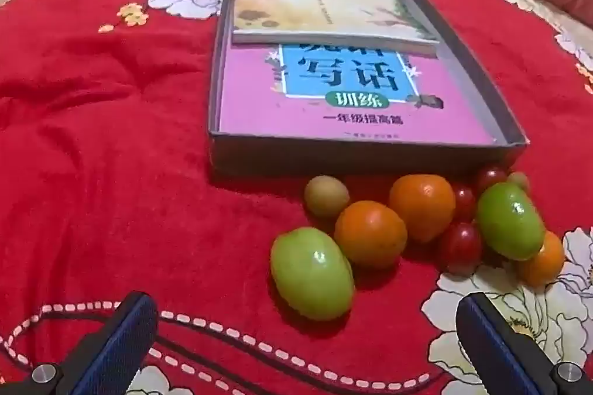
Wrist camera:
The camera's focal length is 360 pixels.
Input: Reading the scene right to left like a line of text, which comes first, the green fruit located at 312,275 or the smaller orange located at 544,267?
Output: the smaller orange
Input: To crop the smaller orange located at 544,267 out of this picture while leaving the green fruit located at 312,275 in, which edge, left or right, should the crop come from?
Output: right
